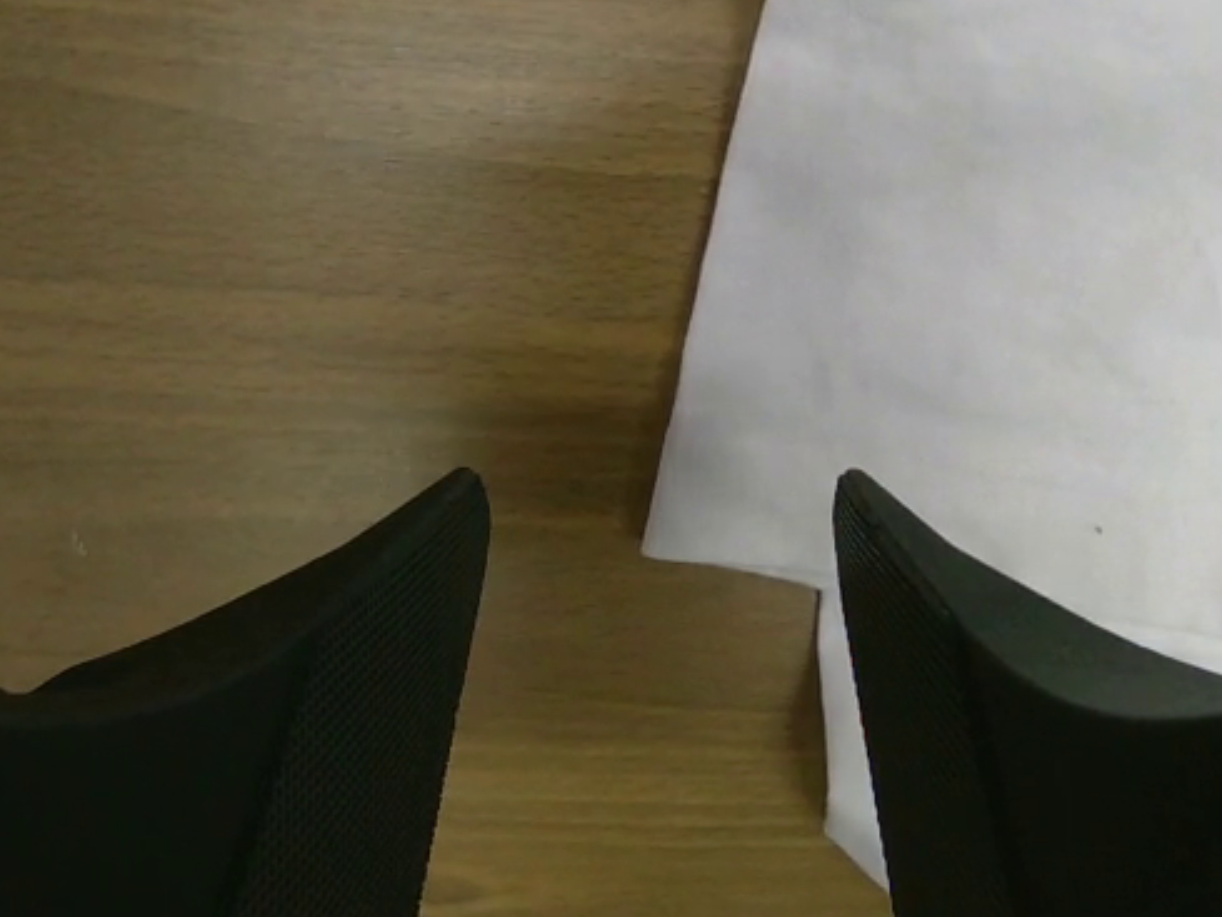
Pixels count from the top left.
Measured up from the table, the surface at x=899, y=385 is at zero centimetres.
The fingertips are four centimetres off the table.
